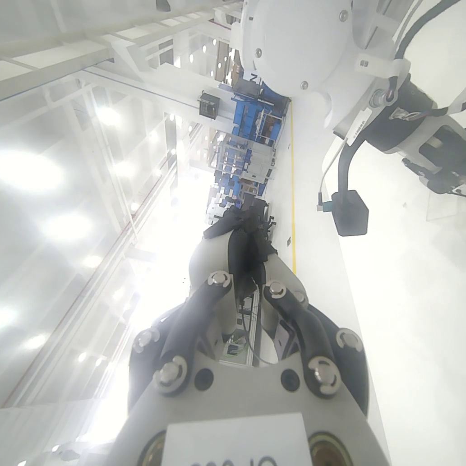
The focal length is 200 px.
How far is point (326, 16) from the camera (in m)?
0.146
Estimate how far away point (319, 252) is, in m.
2.003
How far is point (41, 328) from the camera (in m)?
3.907
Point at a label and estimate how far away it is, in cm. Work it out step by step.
Location: (265, 445)
Endpoints: (162, 454), (307, 443)
Apparent size = √((307 - 162)² + (454 - 443)²) = 145 px
Actual size ≈ 3.4 cm
Depth = focal length · actual size / apparent size = 200 · 3.4 / 145 = 4.7 cm
